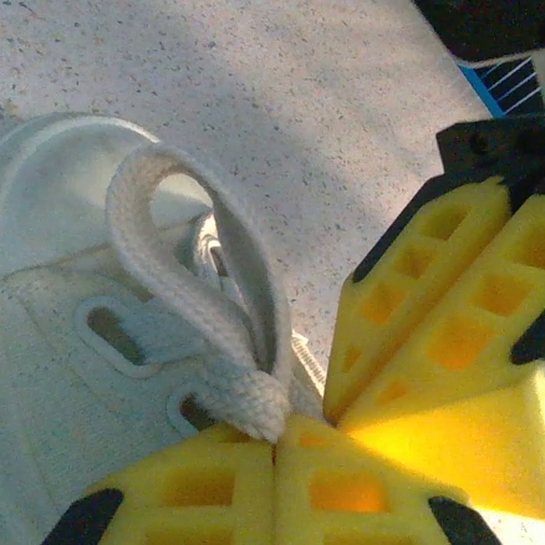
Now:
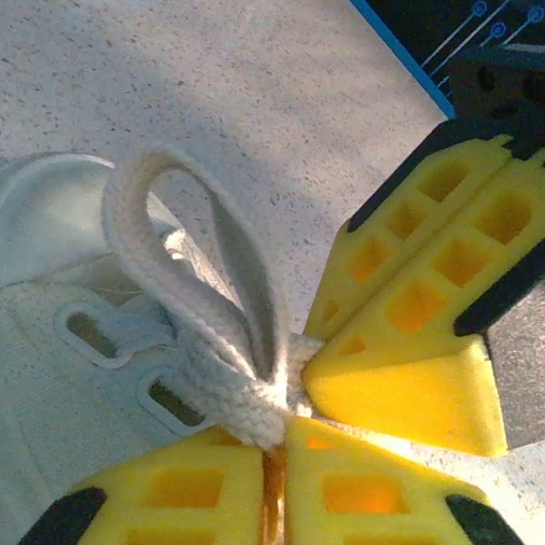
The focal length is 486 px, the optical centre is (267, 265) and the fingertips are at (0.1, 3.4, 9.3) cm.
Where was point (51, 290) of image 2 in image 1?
[71, 279]
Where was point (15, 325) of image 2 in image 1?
[28, 318]
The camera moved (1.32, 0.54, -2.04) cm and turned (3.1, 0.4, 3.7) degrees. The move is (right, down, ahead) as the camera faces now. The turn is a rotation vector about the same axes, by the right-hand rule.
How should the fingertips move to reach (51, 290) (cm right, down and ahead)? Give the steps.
In image 1: (71, 279)
Lens distortion: small
Without the rotation = (71, 279) rotated by (-3.1, -0.4, -3.7) degrees = (68, 318)
Parallax in y = 318 − 290 = 28 px
Pixels from centre = 318 − 265 = 53 px
Depth = (focal length × move down − pixels from centre × move ahead) / parallax = (486 × 0.54 − 53 × (-2.04)) / 28 = (262.44 − (-108.12)) / 28 = 370.56 / 28 = 13.2 cm
Right of the camera = (x − centre x) × depth / focal length = (51 − 267) × 13.2 / 486 = -5.9 cm
Down from the camera = (y − centre y) × depth / focal length = (290 − 265) × 13.2 / 486 = 0.7 cm
Offset = (right, down, depth) − fingertips = (-5.9, 0.7, 13.2) − (0.1, 3.4, 9.3) = (-6.0, -2.7, 3.9) cm
Would the fingertips close on that exact spot? no
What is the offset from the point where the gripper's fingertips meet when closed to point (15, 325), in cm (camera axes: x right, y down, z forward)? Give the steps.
In image 1: (28, 318)
Lens distortion: small
Without the rotation = (28, 318) rotated by (-3.1, -0.4, -3.7) degrees = (27, 361)
Parallax in y = 361 − 325 = 36 px
Pixels from centre = 361 − 265 = 96 px
Depth = (focal length × move down − pixels from centre × move ahead) / parallax = (486 × 0.54 − 96 × (-2.04)) / 36 = (262.44 − (-195.84)) / 36 = 458.28 / 36 = 12.7 cm
Right of the camera = (x − centre x) × depth / focal length = (15 − 267) × 12.7 / 486 = -6.6 cm
Down from the camera = (y − centre y) × depth / focal length = (325 − 265) × 12.7 / 486 = 1.6 cm
Offset = (right, down, depth) − fingertips = (-6.6, 1.6, 12.7) − (0.1, 3.4, 9.3) = (-6.7, -1.8, 3.4) cm
Would the fingertips close on that exact spot? no
